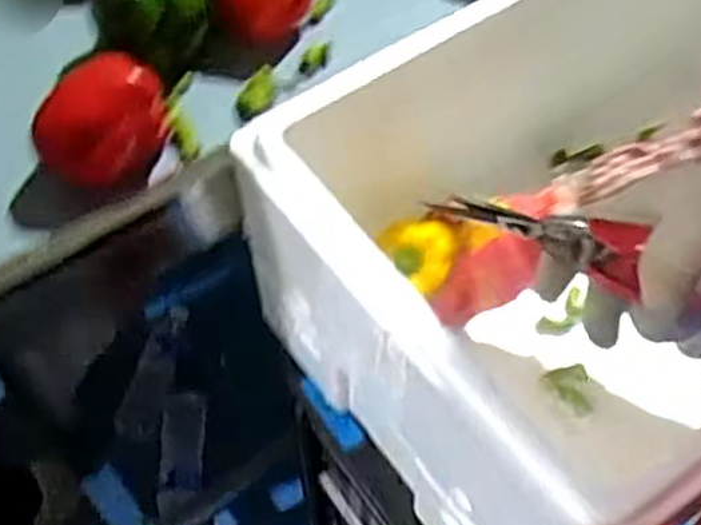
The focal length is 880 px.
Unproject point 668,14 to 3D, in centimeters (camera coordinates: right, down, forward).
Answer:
(26.6, -20.9, 76.4)

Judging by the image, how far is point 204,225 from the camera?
0.678 meters

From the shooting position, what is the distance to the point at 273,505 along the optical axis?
1265 mm

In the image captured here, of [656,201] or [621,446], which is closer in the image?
[656,201]

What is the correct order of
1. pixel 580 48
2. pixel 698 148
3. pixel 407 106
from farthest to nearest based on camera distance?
pixel 580 48 → pixel 407 106 → pixel 698 148

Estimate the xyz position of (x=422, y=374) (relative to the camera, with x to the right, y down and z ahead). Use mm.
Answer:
(40, 63, 498)

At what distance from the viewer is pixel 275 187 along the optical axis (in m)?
0.569

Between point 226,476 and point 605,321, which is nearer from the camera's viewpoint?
point 605,321

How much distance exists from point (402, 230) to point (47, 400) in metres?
0.729

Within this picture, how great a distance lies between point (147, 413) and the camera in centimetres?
129.1

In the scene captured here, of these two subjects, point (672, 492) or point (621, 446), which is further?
point (621, 446)

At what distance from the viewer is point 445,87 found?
0.677 metres

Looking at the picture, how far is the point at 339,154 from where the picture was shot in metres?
0.655

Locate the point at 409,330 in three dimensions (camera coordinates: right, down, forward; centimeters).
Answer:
(3.3, 3.9, 50.6)

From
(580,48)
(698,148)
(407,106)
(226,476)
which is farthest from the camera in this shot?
(226,476)

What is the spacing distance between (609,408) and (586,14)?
31.1 centimetres

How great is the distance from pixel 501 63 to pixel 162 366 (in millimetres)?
769

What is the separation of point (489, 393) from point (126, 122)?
0.300m

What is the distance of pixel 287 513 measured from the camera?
4.155 ft

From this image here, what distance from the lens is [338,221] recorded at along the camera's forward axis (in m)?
0.546

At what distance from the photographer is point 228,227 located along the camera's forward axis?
2.273ft

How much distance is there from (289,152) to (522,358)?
0.296 metres

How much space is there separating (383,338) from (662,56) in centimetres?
43.2
